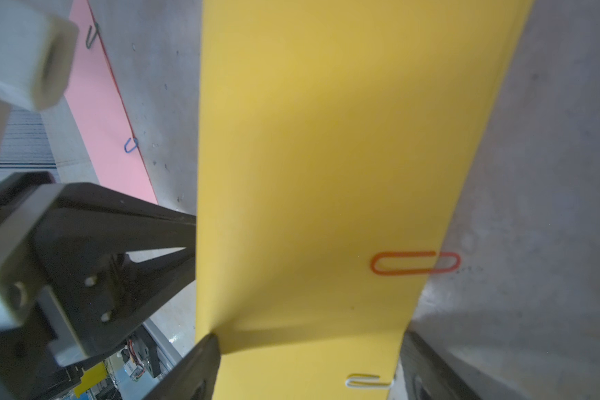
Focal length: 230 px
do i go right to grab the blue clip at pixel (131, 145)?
No.
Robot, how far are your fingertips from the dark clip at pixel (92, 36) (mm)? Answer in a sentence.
Right now, the dark clip at pixel (92, 36) is 275 mm from the gripper tips.
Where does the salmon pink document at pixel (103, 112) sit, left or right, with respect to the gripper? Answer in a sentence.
To bring the tool in line with the salmon pink document at pixel (103, 112), nudge it left.
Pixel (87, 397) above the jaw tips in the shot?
No.
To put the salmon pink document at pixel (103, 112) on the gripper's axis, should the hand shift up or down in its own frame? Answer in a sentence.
To aim directly at the salmon pink document at pixel (103, 112), the end effector must shift, in its own frame, up.
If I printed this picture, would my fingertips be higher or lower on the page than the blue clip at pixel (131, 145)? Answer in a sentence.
The fingertips are lower in the picture.
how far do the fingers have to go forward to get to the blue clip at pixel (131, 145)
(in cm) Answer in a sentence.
The forward distance from the fingertips along the gripper's axis to the blue clip at pixel (131, 145) is 14.2 cm.
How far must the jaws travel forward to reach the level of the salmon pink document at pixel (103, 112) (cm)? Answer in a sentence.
The forward offset of the salmon pink document at pixel (103, 112) from the gripper's fingertips along the tool axis is 17.1 cm.
